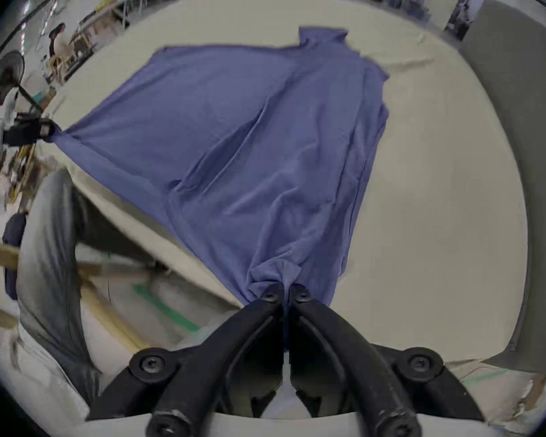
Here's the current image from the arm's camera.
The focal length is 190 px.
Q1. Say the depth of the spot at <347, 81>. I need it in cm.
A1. 18.9 cm

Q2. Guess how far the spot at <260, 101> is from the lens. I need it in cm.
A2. 18.1 cm

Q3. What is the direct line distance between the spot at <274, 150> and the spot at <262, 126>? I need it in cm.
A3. 3.0 cm

